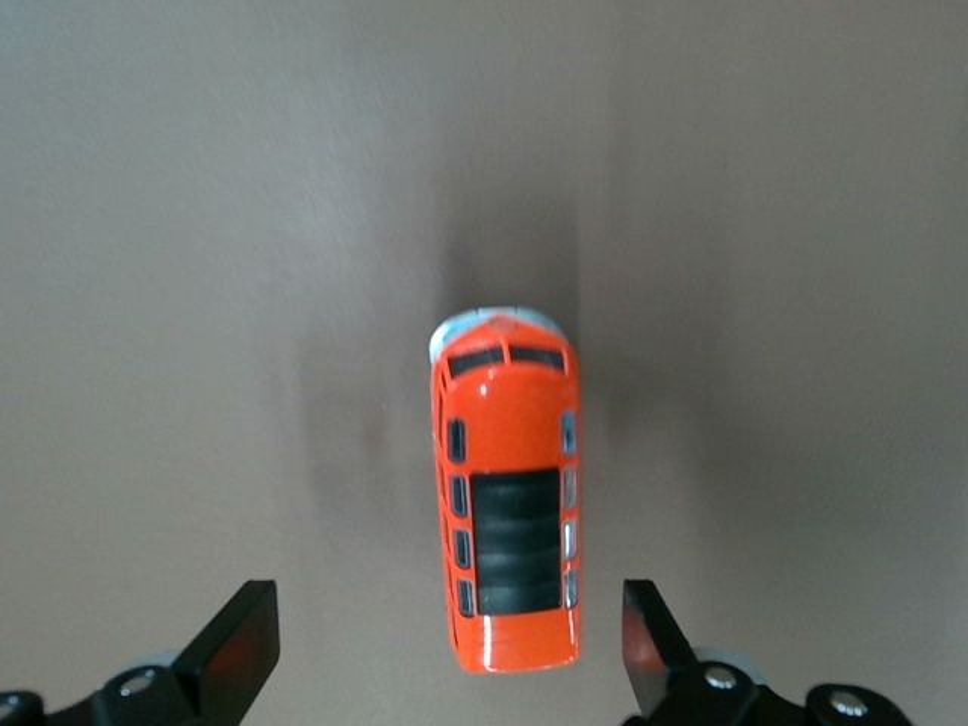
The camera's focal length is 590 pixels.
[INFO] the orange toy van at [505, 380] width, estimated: 4.5 cm
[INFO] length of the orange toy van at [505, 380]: 11.8 cm
